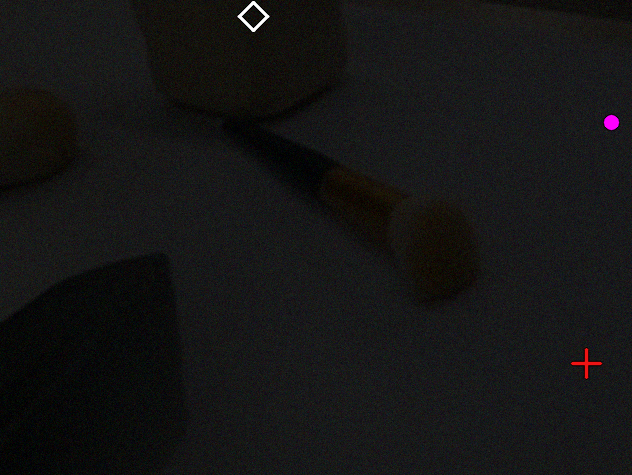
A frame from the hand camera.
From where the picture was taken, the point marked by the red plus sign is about 23 cm away.
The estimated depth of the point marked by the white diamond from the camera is 37 cm.
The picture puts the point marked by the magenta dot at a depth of 36 cm.
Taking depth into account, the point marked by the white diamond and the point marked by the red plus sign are 22 cm apart.
